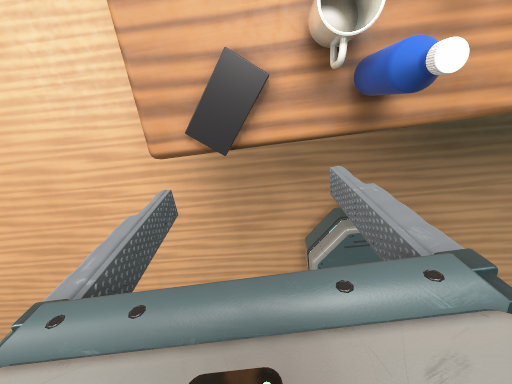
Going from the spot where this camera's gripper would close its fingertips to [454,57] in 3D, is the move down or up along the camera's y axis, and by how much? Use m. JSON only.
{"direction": "up", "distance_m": 0.137}

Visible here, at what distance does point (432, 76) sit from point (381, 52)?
0.09m

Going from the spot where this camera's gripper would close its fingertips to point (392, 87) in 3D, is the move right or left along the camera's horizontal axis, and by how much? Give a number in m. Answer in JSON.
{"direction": "right", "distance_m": 0.186}

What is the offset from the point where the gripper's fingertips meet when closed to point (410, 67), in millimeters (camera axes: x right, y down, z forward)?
(187, -147, 90)

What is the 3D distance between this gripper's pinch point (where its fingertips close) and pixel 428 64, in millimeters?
241

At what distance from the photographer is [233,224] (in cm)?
139.6

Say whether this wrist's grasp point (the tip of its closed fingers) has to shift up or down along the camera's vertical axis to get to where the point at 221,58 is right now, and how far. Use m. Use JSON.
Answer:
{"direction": "up", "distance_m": 0.232}

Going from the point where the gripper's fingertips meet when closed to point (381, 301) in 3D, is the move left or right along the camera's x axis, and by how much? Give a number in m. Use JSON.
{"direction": "right", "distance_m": 0.035}

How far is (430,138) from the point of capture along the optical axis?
47.03 inches

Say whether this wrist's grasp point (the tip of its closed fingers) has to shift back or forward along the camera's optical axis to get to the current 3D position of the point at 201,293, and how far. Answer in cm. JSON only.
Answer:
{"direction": "back", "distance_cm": 13.4}

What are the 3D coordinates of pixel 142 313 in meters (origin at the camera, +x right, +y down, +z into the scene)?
(-0.032, 0.034, 0.070)

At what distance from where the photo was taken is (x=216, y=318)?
0.214 ft

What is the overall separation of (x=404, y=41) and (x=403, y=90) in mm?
57

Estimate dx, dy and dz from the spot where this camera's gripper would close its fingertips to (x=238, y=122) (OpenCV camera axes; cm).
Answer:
(-2.9, -13.0, 26.4)

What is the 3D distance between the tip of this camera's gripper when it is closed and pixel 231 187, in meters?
1.12

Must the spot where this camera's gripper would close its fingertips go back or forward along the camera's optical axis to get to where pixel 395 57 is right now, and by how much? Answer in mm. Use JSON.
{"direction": "forward", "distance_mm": 104}

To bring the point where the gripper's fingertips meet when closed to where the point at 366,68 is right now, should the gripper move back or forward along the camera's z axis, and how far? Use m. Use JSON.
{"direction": "forward", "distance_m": 0.185}

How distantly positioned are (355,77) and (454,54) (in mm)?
199

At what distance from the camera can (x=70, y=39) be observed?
1122mm

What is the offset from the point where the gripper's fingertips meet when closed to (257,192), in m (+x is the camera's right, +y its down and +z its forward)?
(0.012, 0.003, 1.118)
